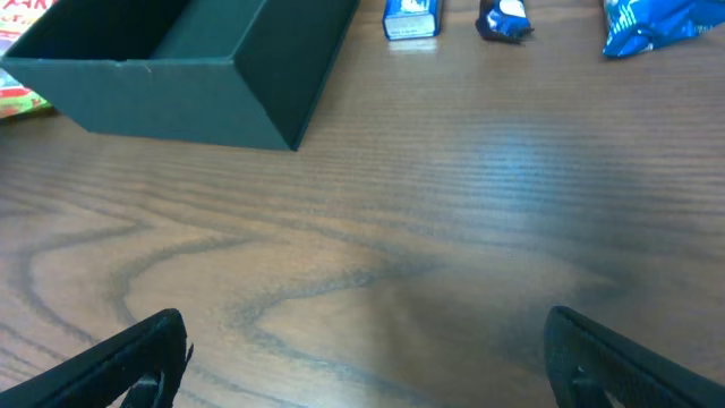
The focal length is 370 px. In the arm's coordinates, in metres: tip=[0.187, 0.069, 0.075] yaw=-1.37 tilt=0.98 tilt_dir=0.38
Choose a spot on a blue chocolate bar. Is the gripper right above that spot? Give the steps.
Blue chocolate bar: at (411, 20)
Where the gripper would land: (407, 372)
Error right in the image: about 0.019 m
Error up in the image: about 0.227 m
Image right, in the arm's axes = (cos(yaw), sin(yaw)) = (cos(-1.37), sin(-1.37)) = (0.199, -0.980)
Image up, in the arm's axes = (-sin(yaw), cos(yaw)) = (0.980, 0.199)
Move = error right * image right + error up * image up = 0.019 * (0.199, -0.980) + 0.227 * (0.980, 0.199) = (0.226, 0.027) m
New position = tip + move = (0.187, 0.069) + (0.226, 0.027) = (0.413, 0.096) m
Length of the move = sqrt(0.226^2 + 0.027^2) = 0.228 m
Lined up (within 0.02 m)? 0.228 >= 0.02, so no
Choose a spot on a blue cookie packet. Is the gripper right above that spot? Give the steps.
Blue cookie packet: at (650, 23)
Where the gripper would land: (407, 372)
Error right in the image: about 0.145 m
Error up in the image: about 0.166 m
Image right, in the arm's axes = (cos(yaw), sin(yaw)) = (cos(-1.37), sin(-1.37)) = (0.199, -0.980)
Image up, in the arm's axes = (-sin(yaw), cos(yaw)) = (0.980, 0.199)
Move = error right * image right + error up * image up = 0.145 * (0.199, -0.980) + 0.166 * (0.980, 0.199) = (0.192, -0.109) m
New position = tip + move = (0.187, 0.069) + (0.192, -0.109) = (0.379, -0.040) m
Length of the move = sqrt(0.192^2 + (-0.109)^2) = 0.221 m
Lined up (within 0.02 m)? 0.221 >= 0.02, so no
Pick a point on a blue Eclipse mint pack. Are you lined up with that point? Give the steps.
Blue Eclipse mint pack: at (502, 23)
Where the gripper would land: (407, 372)
Error right in the image: about 0.076 m
Error up in the image: about 0.201 m
Image right, in the arm's axes = (cos(yaw), sin(yaw)) = (cos(-1.37), sin(-1.37)) = (0.199, -0.980)
Image up, in the arm's axes = (-sin(yaw), cos(yaw)) = (0.980, 0.199)
Move = error right * image right + error up * image up = 0.076 * (0.199, -0.980) + 0.201 * (0.980, 0.199) = (0.212, -0.034) m
New position = tip + move = (0.187, 0.069) + (0.212, -0.034) = (0.399, 0.035) m
Length of the move = sqrt(0.212^2 + (-0.034)^2) = 0.215 m
Lined up (within 0.02 m)? 0.215 >= 0.02, so no
